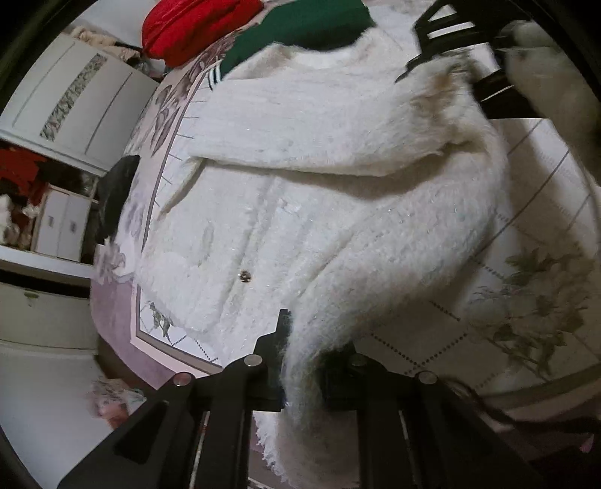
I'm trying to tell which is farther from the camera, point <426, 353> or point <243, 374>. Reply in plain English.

I'd go with point <426, 353>.

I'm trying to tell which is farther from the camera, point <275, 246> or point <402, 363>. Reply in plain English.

I'd go with point <275, 246>.

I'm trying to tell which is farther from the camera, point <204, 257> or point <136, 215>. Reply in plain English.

I'd go with point <136, 215>.

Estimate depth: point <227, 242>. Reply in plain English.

The depth is 289 millimetres.

